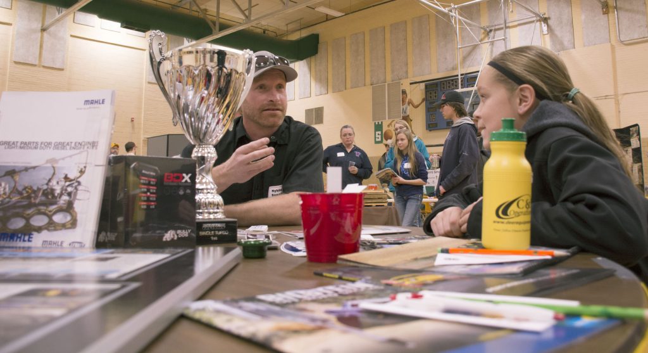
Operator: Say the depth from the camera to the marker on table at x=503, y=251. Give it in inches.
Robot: 32.3 in
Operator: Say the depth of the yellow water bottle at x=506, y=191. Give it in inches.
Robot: 33.4 in
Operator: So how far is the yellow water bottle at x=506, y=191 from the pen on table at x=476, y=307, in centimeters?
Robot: 35.3 cm
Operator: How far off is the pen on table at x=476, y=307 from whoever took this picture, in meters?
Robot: 0.530 m
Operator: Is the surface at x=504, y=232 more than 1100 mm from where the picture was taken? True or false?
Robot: false
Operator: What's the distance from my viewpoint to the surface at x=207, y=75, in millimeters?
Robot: 1153 mm
